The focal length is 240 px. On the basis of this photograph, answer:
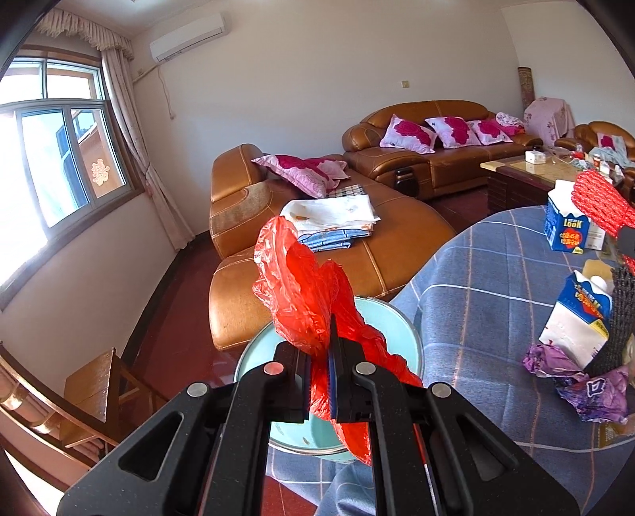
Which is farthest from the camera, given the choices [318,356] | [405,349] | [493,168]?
[493,168]

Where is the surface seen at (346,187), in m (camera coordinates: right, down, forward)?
(0.179, -0.457, 1.483)

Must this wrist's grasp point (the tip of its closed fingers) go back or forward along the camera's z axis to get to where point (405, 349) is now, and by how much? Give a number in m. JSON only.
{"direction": "forward", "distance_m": 0.135}

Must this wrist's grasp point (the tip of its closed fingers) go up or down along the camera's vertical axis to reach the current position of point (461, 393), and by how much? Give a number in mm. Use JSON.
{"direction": "down", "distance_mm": 79}

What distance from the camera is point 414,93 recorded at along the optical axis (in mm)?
2203

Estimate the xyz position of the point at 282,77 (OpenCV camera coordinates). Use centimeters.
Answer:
(-36.2, -186.6, 195.9)

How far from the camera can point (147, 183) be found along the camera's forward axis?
6.115 feet

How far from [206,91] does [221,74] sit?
0.24m

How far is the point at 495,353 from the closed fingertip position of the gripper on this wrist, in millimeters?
191

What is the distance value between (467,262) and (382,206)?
0.81 meters

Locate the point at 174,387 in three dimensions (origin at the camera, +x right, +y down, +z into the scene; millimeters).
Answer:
(-738, 652, 982)

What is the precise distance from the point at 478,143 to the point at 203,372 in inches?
113.56

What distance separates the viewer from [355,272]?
80.0cm

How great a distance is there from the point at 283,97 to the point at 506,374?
2.65 metres

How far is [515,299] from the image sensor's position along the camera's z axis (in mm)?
224

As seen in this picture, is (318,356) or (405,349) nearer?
(318,356)

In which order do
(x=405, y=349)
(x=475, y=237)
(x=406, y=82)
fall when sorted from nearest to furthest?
1. (x=405, y=349)
2. (x=475, y=237)
3. (x=406, y=82)

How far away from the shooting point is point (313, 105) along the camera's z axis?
7.093 feet

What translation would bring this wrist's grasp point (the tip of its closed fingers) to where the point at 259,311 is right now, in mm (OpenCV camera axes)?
(-192, 133, 654)

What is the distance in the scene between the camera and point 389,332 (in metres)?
0.31

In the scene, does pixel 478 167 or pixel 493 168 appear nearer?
pixel 493 168

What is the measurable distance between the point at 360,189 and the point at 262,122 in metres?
1.48

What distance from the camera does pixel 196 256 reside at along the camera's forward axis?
7.585 feet

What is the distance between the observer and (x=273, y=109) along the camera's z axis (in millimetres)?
2115

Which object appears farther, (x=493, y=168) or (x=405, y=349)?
(x=493, y=168)

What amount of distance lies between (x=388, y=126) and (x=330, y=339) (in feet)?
8.03

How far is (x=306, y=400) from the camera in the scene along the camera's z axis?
67 millimetres
